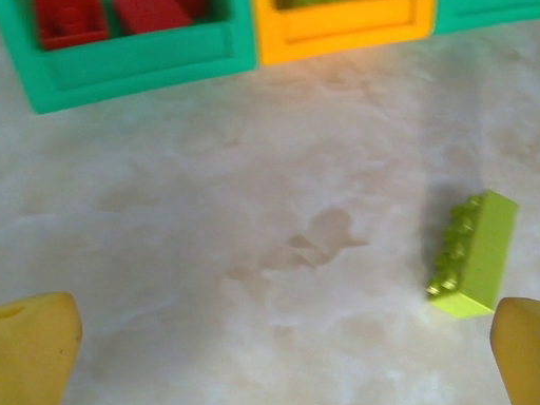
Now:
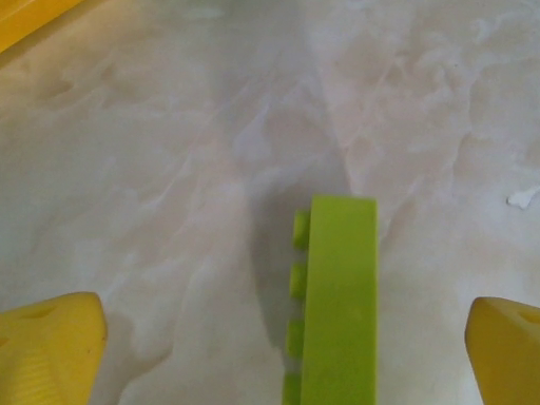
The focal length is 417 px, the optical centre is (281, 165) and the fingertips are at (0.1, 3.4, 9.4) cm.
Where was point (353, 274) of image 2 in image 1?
[498, 231]
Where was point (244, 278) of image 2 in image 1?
[416, 223]
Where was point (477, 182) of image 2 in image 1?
out of view
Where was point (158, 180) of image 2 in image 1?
[381, 153]
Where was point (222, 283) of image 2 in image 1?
[404, 220]
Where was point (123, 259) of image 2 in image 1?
[354, 185]
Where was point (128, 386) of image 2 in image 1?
[342, 249]
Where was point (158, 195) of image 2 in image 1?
[379, 160]
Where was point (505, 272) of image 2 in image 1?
out of view
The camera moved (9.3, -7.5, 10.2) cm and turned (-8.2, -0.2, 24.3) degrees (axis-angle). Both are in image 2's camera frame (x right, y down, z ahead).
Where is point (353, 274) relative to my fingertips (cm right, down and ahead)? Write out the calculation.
Same point in image 1: (498, 231)
Lens distortion: small
Without the rotation = (498, 231) rotated by (8.2, 0.2, -24.3) degrees = (496, 77)
Disparity in y = 77 − 274 = -197 px
Pixels from centre = 77 − 165 = -88 px
Depth = (focal length × move down − pixels from centre × move ahead) / disparity = (417 × (-7.5) − (-88) × 10.2) / (-197) = (-3127.5 − (-897.6)) / (-197) = -2229.9 / (-197) = 11.3 cm
Right of the camera = (x − centre x) × depth / focal length = (353 − 281) × 11.3 / 417 = 2.0 cm
Down from the camera = (y − centre y) × depth / focal length = (274 − 165) × 11.3 / 417 = 3.0 cm
From the fingertips = (right, down, depth) − fingertips = (2.0, 3.0, 11.3) − (0.1, 3.4, 9.4) = (1.9, -0.4, 1.9) cm
Would closing now pinch that exact spot? no
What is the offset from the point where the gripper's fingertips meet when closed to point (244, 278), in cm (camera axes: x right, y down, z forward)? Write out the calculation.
Same point in image 1: (416, 223)
Lens distortion: small
Without the rotation = (416, 223) rotated by (8.2, 0.2, -24.3) degrees = (417, 104)
Disparity in y = 104 − 278 = -174 px
Pixels from centre = 104 − 165 = -61 px
Depth = (focal length × move down − pixels from centre × move ahead) / disparity = (417 × (-7.5) − (-61) × 10.2) / (-174) = (-3127.5 − (-622.2)) / (-174) = -2505.3 / (-174) = 14.4 cm
Right of the camera = (x − centre x) × depth / focal length = (244 − 281) × 14.4 / 417 = -1.3 cm
Down from the camera = (y − centre y) × depth / focal length = (278 − 165) × 14.4 / 417 = 3.9 cm
From the fingertips = (right, down, depth) − fingertips = (-1.3, 3.9, 14.4) − (0.1, 3.4, 9.4) = (-1.4, 0.5, 5.0) cm
Would closing now pinch that exact spot? no
